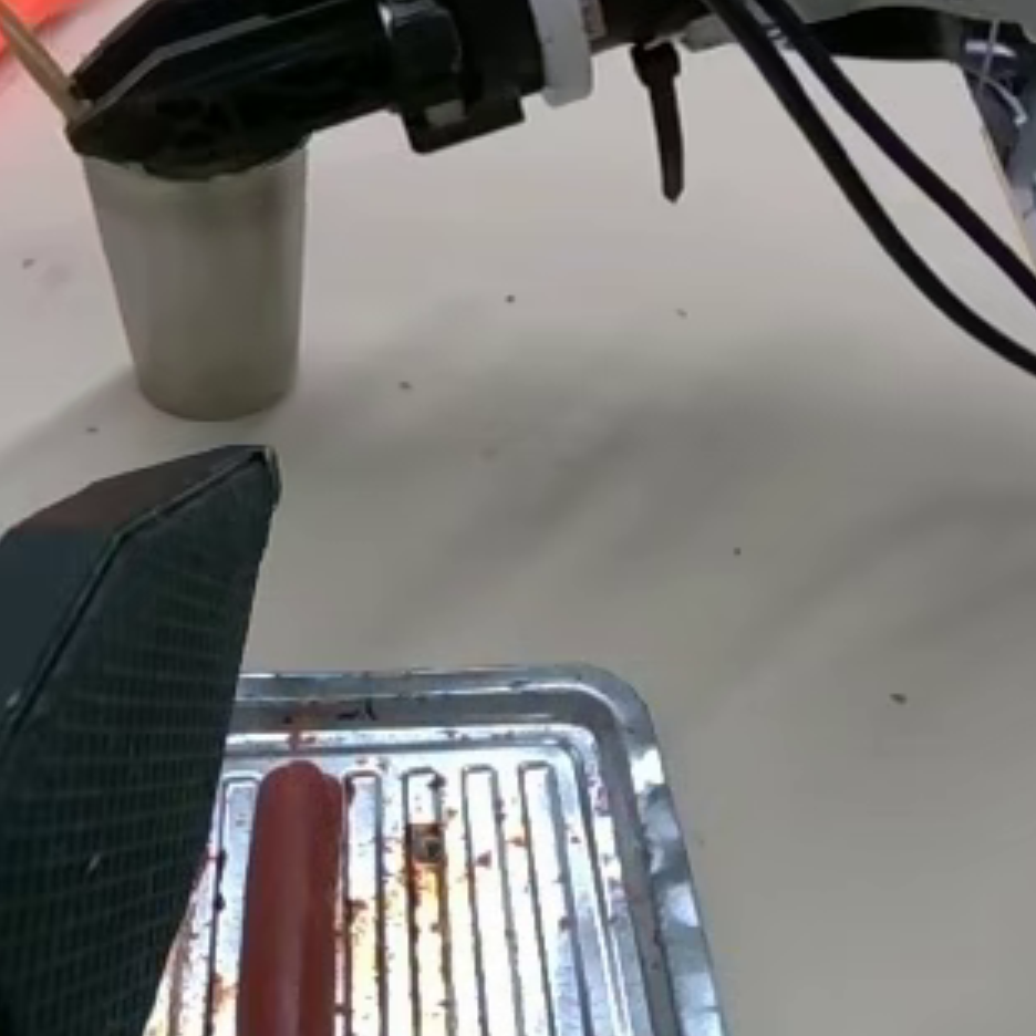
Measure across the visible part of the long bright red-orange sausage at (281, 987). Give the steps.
Physical span ≈ 1.6 cm
Opposite edges: (241, 987), (334, 989)
Span in the image = √((334 − 241)² + (989 − 987)²) = 93 px
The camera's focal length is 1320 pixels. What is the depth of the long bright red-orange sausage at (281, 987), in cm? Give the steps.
Distance = focal length × physical span / span in the image = 1320 × 1.6 / 93 = 22.7 cm
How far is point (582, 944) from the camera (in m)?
0.251
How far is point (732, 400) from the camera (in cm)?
40.9
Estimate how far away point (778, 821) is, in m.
0.284
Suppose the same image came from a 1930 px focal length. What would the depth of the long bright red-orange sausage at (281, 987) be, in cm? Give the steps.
Distance = focal length × physical span / span in the image = 1930 × 1.6 / 93 = 33.2 cm
